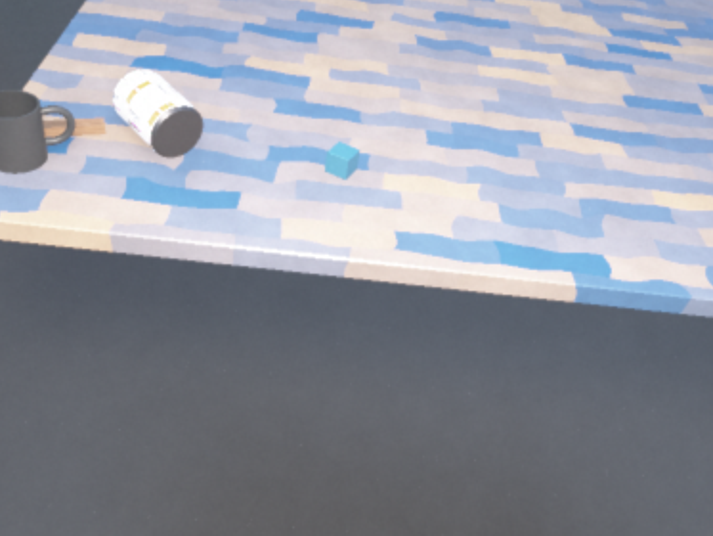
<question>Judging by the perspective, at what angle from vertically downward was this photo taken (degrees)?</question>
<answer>49 deg.</answer>
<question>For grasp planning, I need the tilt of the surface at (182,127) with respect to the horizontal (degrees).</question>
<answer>90 deg.</answer>
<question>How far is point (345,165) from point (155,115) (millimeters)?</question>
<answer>243 millimeters.</answer>
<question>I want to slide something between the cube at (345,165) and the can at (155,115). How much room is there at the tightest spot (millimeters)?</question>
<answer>163 millimeters.</answer>
